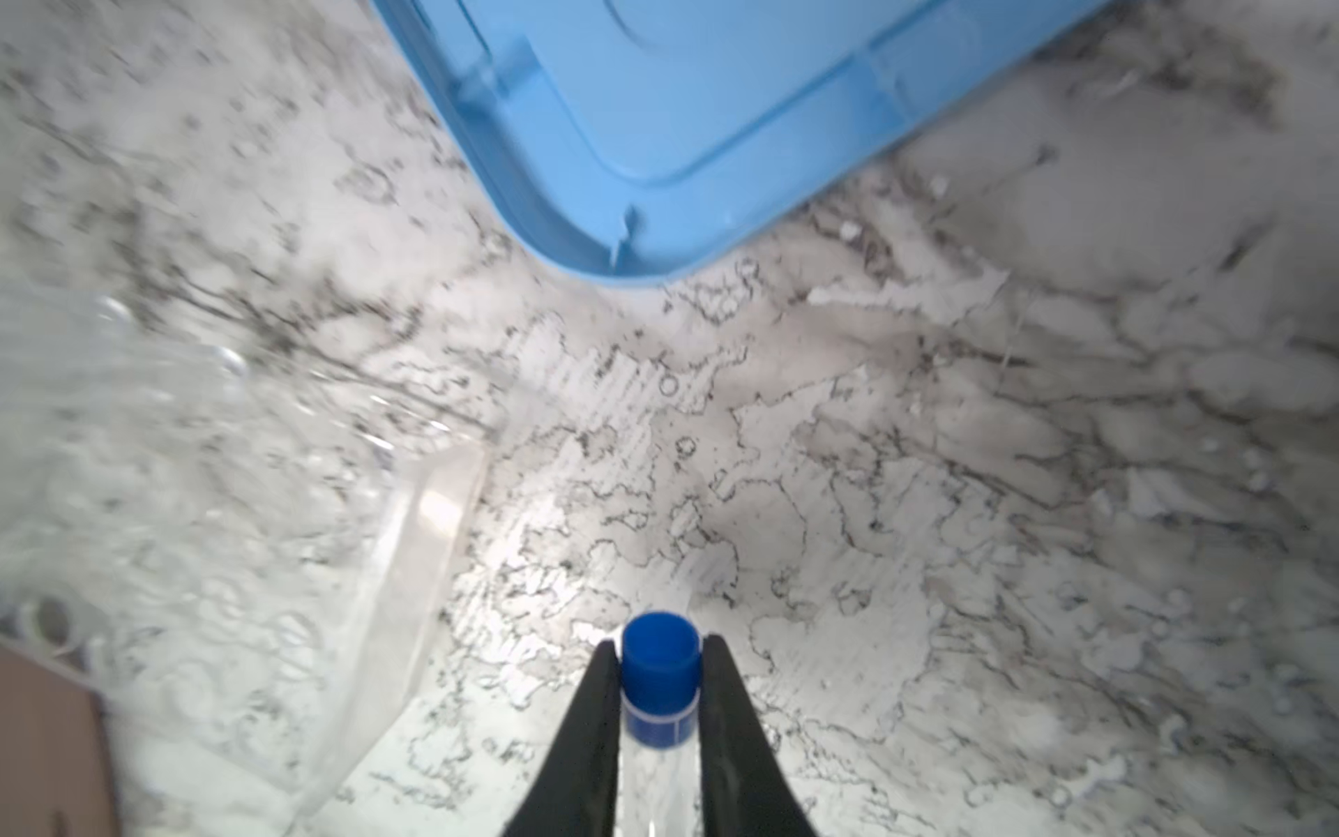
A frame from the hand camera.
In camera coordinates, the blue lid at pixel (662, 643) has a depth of 8.7 cm.
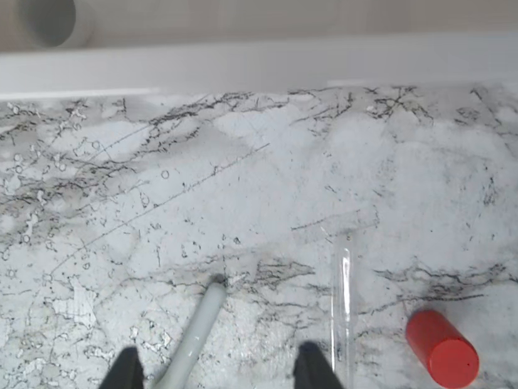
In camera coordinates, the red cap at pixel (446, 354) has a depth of 24.3 cm.
